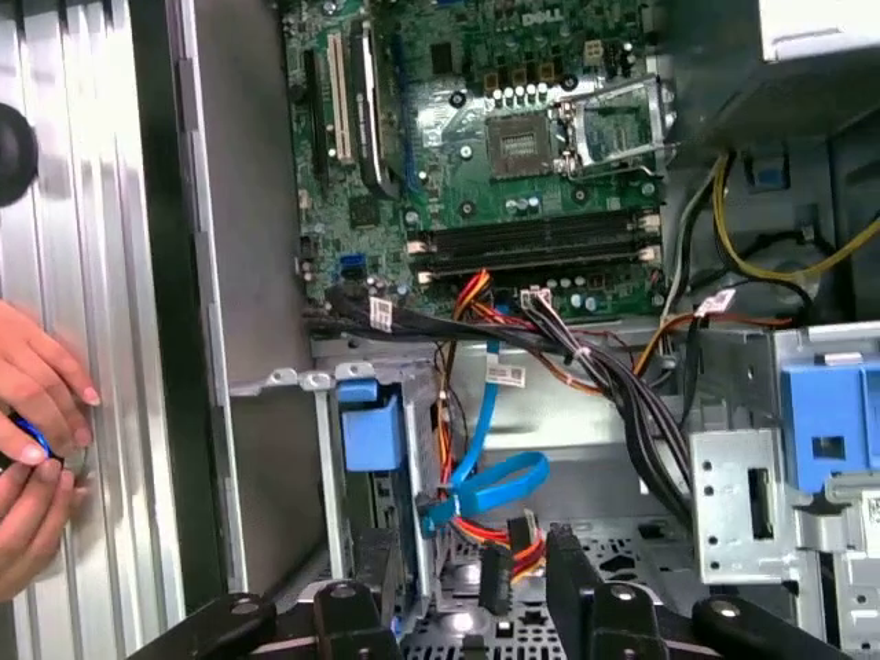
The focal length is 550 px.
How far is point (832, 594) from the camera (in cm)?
21.0
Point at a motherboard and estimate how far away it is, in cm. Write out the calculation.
Pixel: (475, 134)
Endpoints: (296, 160), (653, 160)
Apparent span = 653 - 296 = 357 px
True span ~ 24.2 cm
Distance = focal length * true span / apparent span = 550 * 24.2 / 357 = 37.3 cm
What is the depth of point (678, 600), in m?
0.27
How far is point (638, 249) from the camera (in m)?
0.34
